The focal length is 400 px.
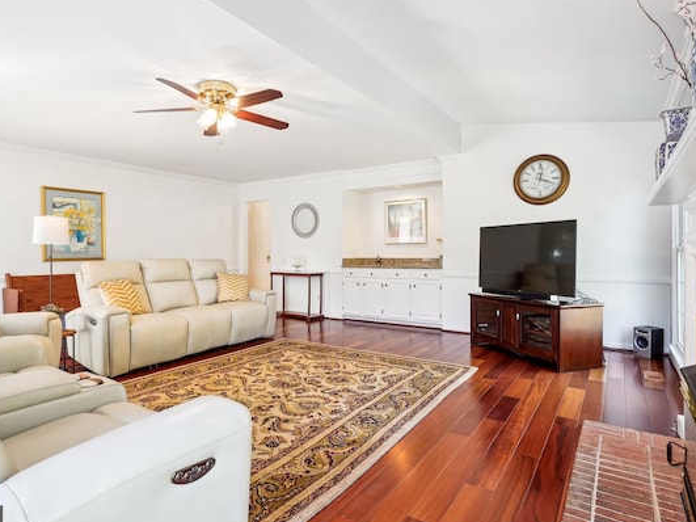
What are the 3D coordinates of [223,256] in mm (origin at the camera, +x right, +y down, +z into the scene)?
(-2165, -81, 6891)

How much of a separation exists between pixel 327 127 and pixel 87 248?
3.52 meters

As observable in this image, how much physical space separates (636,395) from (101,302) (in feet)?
15.0

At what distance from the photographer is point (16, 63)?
2.42m

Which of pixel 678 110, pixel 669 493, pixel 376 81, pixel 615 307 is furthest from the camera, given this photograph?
pixel 615 307

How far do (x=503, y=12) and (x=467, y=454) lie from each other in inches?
96.2

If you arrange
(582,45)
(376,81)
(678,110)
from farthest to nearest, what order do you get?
(376,81) > (582,45) > (678,110)

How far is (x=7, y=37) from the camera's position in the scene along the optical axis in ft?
6.93

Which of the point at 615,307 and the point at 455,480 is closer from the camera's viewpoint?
the point at 455,480

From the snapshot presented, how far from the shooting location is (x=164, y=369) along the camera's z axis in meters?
3.63

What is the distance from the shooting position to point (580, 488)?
188 cm

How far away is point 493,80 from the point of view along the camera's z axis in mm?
3409

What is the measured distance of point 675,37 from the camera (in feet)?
8.25

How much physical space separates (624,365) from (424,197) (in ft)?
10.9

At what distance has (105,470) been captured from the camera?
885mm

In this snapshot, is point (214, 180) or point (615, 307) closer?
point (615, 307)

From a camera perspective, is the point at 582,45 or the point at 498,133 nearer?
the point at 582,45

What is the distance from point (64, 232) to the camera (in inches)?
142

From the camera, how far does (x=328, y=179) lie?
6.34 meters

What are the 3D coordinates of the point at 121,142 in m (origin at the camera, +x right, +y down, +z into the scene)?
(-2.48, -1.29, 4.27)

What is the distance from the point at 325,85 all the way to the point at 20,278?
13.4ft

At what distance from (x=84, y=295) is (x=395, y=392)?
9.96 feet

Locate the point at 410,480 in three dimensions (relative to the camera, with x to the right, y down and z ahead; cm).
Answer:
(29, 103, 192)
